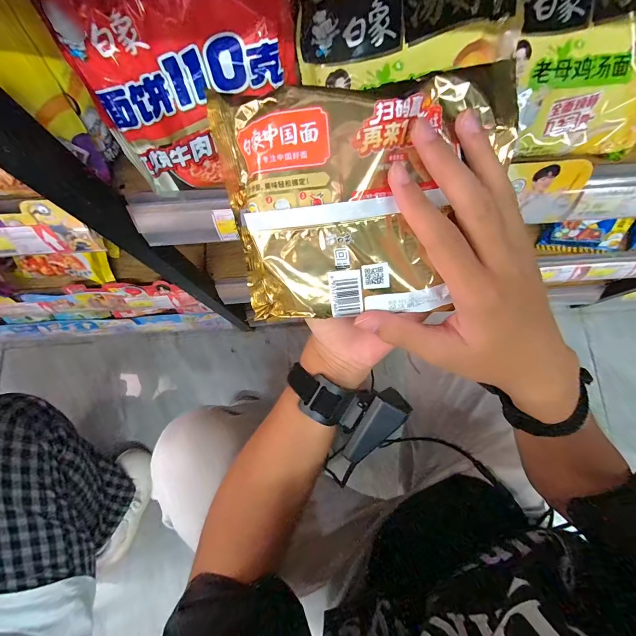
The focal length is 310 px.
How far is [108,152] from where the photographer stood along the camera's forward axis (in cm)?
29.2

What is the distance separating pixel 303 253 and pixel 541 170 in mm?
261

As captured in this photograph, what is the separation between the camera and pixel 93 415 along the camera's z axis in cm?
81.0

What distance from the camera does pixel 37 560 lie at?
1.595 ft

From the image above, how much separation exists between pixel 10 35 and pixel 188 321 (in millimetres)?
586

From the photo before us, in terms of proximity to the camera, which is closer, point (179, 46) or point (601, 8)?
point (179, 46)

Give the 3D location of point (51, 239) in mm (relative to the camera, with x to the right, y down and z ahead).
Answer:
(-270, -80, 319)

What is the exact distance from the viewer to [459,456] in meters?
0.46

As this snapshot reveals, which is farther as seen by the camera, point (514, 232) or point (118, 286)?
point (118, 286)

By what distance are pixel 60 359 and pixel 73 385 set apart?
89 millimetres

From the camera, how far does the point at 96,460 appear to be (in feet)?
2.16

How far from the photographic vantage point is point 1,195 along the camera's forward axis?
0.29 m

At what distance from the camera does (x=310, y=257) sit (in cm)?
19.1

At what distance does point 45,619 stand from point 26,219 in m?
0.59

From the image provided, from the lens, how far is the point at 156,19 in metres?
0.20

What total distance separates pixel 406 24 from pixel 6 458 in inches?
28.87

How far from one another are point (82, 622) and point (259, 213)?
2.338ft

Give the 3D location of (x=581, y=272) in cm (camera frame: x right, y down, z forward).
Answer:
(46.6, -8.0, 55.6)

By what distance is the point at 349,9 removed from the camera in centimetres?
23.4

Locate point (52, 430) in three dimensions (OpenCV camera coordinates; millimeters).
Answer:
(-453, 191, 536)

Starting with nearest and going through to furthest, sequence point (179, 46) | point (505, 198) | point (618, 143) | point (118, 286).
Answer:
point (505, 198), point (179, 46), point (618, 143), point (118, 286)

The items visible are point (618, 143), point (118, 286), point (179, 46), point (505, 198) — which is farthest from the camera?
point (118, 286)

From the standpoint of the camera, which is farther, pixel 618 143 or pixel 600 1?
pixel 618 143
